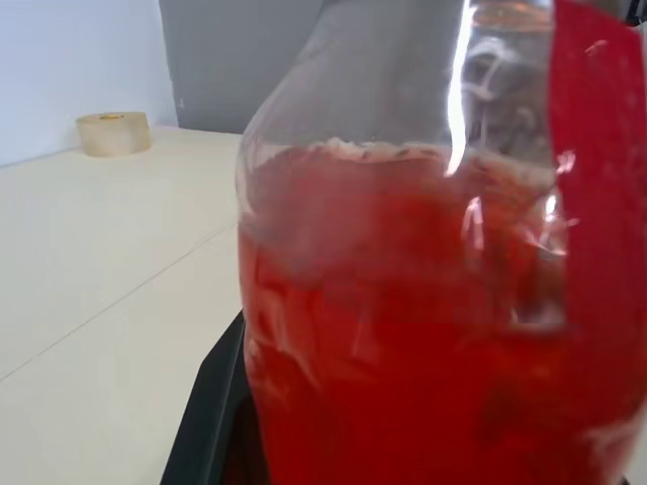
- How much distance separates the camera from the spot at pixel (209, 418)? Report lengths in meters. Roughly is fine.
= 0.06
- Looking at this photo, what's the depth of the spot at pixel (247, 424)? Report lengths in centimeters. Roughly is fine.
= 6
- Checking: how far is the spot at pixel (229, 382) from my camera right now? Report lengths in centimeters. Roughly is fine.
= 7
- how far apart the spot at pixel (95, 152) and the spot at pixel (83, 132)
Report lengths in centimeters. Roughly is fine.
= 3
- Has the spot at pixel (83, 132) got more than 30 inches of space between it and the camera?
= No
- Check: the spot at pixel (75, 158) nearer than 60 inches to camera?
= Yes
